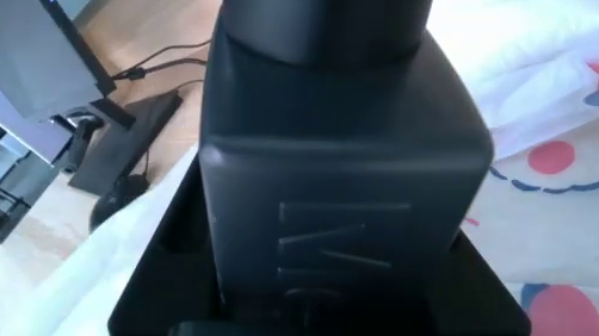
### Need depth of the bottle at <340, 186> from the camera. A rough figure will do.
Around 0.05 metres

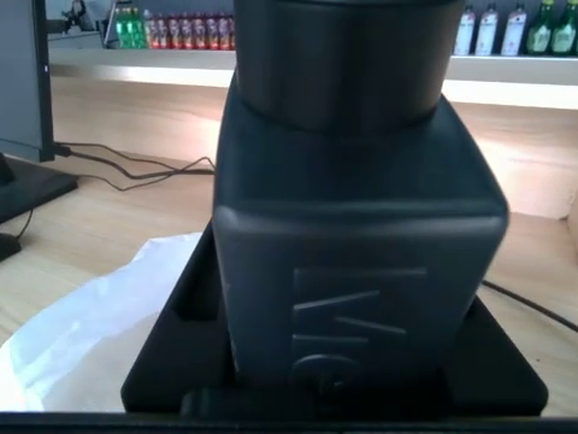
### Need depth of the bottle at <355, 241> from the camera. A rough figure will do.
Around 0.05 metres

